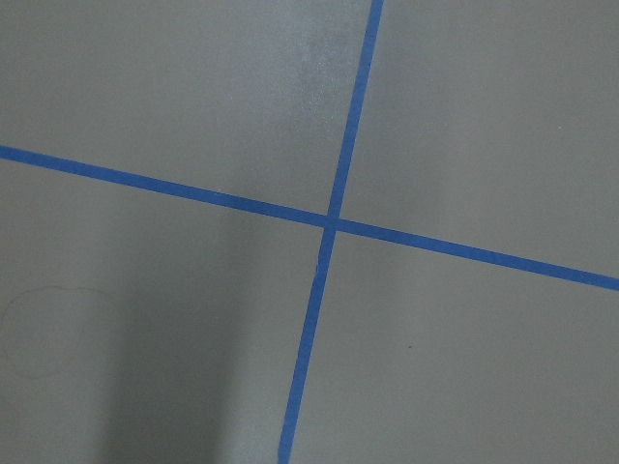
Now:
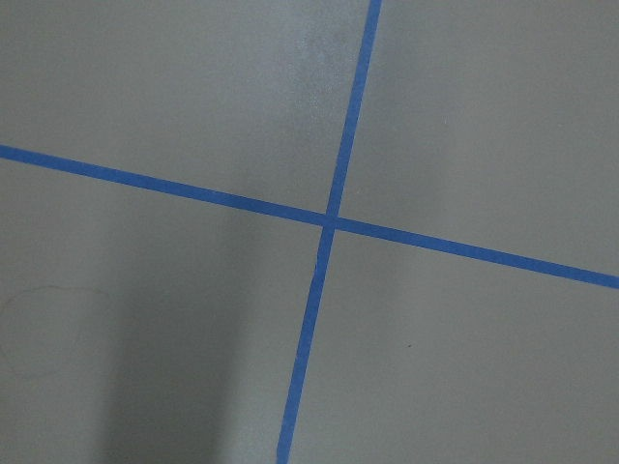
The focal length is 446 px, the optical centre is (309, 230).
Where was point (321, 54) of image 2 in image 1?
[322, 56]
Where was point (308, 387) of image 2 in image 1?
[309, 387]
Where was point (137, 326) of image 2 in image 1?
[139, 326]
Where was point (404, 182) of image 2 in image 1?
[405, 183]
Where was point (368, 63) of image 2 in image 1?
[368, 65]
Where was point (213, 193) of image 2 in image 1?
[214, 195]
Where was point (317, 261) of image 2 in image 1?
[318, 262]
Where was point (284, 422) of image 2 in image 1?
[285, 423]
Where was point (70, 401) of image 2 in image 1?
[71, 401]
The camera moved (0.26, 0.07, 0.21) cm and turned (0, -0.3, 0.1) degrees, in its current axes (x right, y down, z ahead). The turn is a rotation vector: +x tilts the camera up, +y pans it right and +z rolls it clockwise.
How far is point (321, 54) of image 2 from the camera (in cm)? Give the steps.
In image 1: (322, 56)
Lens distortion: small
With the camera's turn undone = (322, 56) rotated by (0, 0.3, -0.1) degrees = (324, 56)
Parallax in x = 324 - 321 = 3 px, too small to triangulate
Depth by eye ~ 37.7 cm
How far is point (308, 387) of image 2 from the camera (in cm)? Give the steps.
In image 1: (309, 387)
Lens distortion: small
With the camera's turn undone = (309, 387) rotated by (0, 0.3, -0.1) degrees = (312, 387)
Parallax in x = 312 - 308 = 4 px, too small to triangulate
Depth by eye ~ 34.9 cm
